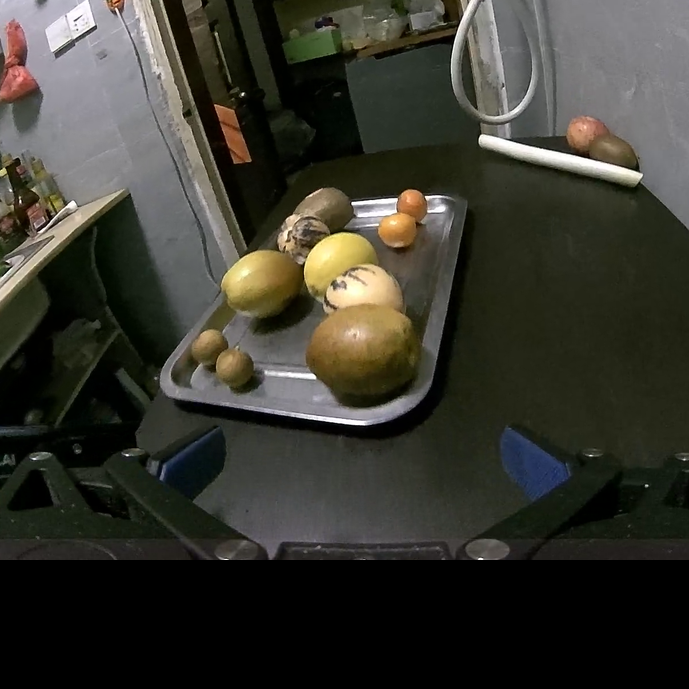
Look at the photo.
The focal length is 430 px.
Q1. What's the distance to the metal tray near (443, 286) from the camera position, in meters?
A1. 0.313 m

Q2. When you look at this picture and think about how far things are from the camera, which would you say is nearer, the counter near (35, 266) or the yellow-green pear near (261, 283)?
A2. the yellow-green pear

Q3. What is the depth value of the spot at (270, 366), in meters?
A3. 0.308 m

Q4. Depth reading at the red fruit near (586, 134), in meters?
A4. 0.494 m

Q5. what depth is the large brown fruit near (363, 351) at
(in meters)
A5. 0.224 m

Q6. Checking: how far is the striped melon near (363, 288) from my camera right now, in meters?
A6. 0.273 m

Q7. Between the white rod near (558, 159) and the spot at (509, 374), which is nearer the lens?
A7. the spot at (509, 374)

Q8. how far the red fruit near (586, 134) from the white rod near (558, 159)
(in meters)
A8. 0.077 m

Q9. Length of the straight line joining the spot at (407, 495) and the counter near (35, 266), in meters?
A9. 0.917 m

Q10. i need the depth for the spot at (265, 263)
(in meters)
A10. 0.334 m

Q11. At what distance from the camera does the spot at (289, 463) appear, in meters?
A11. 0.230 m

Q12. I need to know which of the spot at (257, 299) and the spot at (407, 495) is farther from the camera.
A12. the spot at (257, 299)

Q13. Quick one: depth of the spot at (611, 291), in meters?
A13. 0.284 m

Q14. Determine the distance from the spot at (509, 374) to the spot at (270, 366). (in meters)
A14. 0.168 m

